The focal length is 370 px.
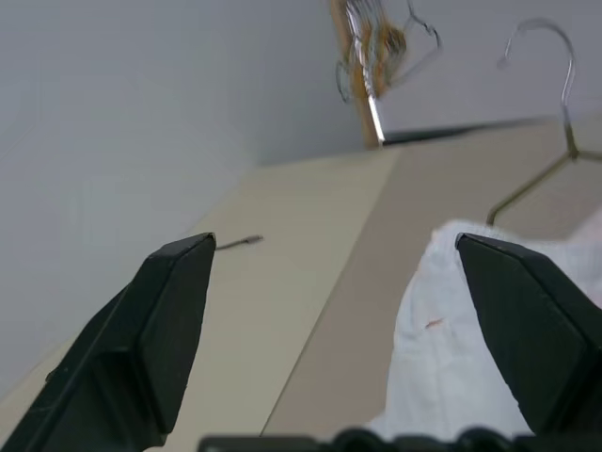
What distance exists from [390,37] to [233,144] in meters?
0.407

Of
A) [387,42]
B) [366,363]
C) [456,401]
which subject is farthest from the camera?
[387,42]

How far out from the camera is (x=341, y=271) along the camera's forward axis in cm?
46.9

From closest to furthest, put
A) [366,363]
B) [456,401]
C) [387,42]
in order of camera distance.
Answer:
[456,401], [366,363], [387,42]

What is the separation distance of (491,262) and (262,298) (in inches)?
15.88

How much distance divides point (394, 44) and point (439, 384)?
721 mm

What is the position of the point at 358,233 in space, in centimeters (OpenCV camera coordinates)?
(8.6, 1.1, 54.3)

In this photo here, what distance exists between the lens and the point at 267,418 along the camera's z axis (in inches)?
12.26

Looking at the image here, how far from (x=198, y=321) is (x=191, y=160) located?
697mm

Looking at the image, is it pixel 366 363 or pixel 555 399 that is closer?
pixel 555 399

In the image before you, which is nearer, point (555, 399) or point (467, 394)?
point (555, 399)

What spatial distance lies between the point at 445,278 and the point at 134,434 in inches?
12.68

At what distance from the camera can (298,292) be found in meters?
0.458

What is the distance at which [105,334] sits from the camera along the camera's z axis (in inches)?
2.45

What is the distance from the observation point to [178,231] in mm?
708

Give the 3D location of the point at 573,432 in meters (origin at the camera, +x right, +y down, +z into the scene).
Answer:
(0.049, 0.037, 0.065)

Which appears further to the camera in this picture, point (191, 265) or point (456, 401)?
point (456, 401)

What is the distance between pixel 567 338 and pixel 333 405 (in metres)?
0.272

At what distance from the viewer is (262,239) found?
622mm

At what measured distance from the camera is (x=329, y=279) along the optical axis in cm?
46.2

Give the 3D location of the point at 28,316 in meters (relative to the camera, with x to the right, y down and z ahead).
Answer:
(-0.360, 0.121, 0.484)

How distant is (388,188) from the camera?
654mm

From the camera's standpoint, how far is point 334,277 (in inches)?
18.23
